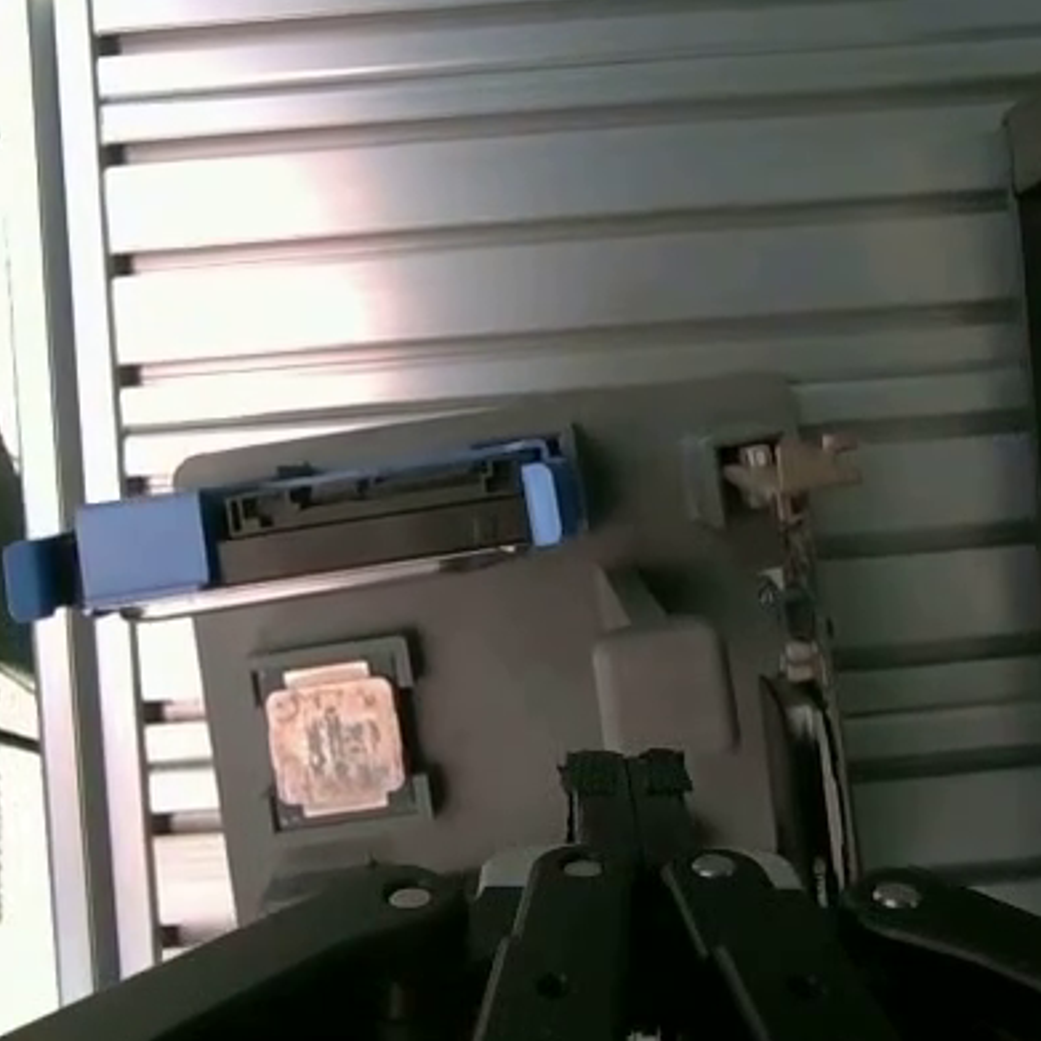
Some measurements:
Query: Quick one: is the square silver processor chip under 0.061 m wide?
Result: yep
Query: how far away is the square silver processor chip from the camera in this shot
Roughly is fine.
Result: The camera is separated from the square silver processor chip by 0.35 m.
